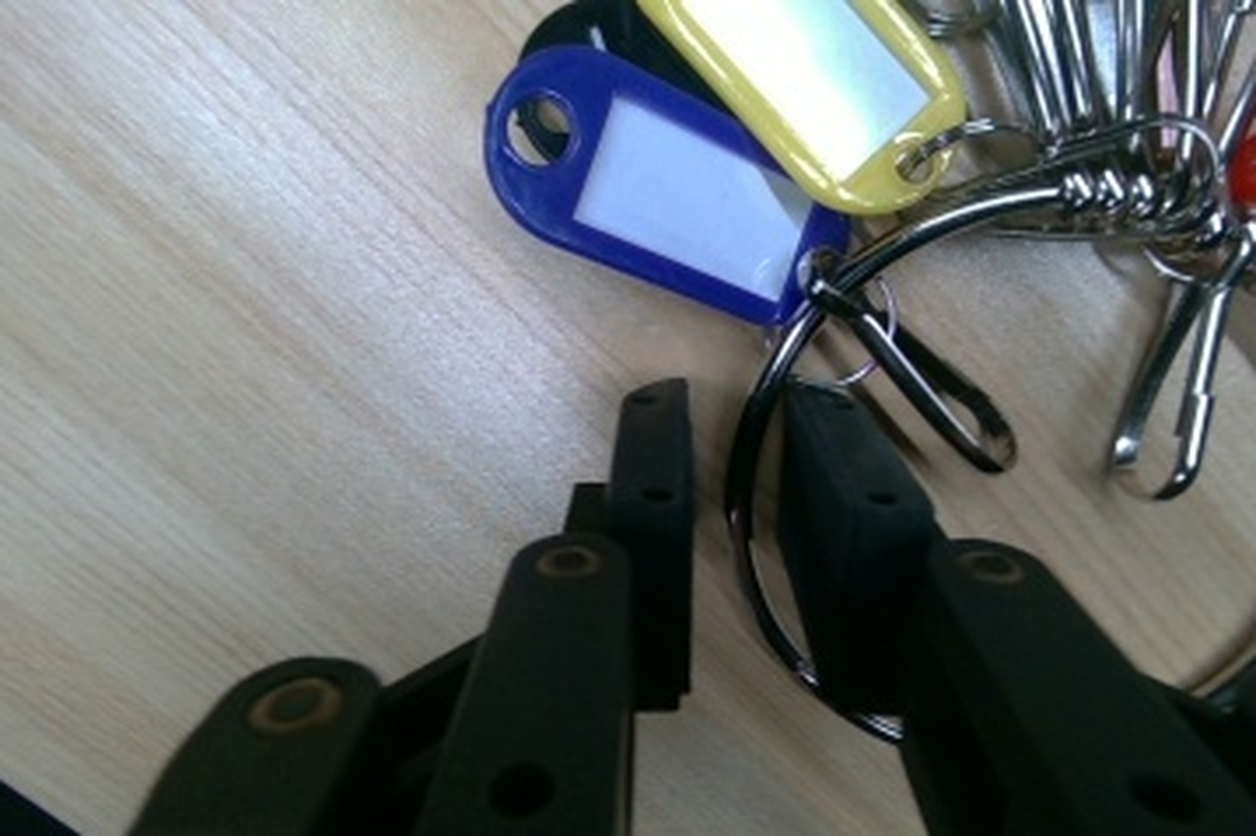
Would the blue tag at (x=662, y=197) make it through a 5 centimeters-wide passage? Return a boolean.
True
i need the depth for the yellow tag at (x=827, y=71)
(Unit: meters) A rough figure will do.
0.09 meters.
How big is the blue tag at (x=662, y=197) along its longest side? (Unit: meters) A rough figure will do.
0.04 meters.
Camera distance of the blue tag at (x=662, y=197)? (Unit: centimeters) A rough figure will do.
10 centimeters.
